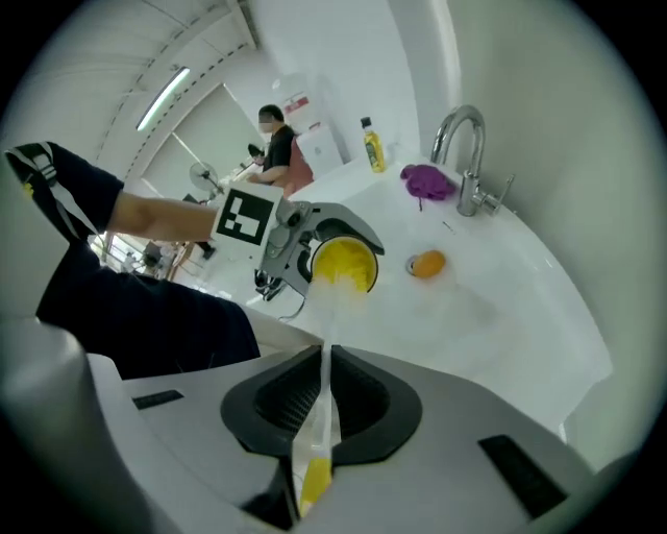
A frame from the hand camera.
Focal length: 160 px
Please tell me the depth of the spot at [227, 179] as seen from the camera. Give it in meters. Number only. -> 3.381
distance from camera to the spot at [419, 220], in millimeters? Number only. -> 451
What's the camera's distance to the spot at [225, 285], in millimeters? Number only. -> 2175
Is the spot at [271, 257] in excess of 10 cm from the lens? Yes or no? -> yes
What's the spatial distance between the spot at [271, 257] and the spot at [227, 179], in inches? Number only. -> 186.5
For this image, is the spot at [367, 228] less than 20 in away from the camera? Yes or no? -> yes
